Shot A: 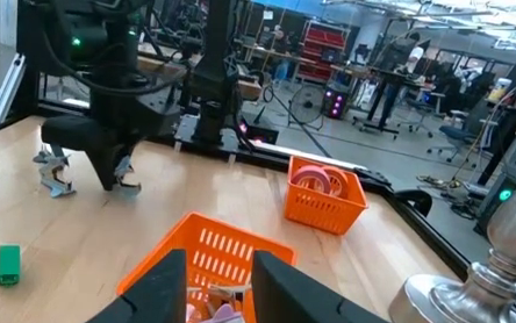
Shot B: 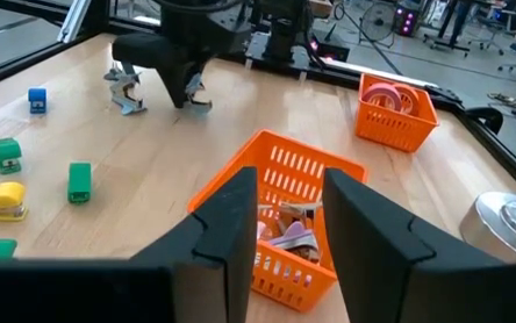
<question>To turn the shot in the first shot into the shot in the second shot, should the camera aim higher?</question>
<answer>no</answer>
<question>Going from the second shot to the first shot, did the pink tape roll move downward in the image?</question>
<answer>yes</answer>
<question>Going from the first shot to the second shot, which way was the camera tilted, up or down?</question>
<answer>down</answer>
